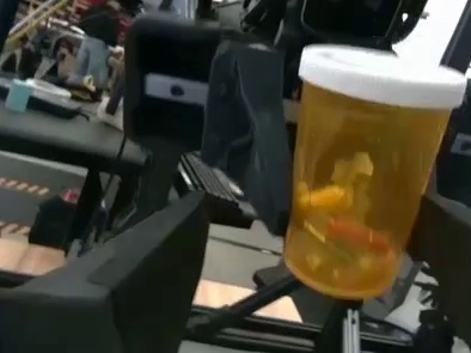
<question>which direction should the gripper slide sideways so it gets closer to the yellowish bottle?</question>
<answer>Right.</answer>
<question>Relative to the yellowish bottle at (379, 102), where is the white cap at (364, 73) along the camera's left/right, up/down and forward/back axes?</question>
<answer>0.4 cm left, 0.6 cm up, 0.1 cm back.</answer>
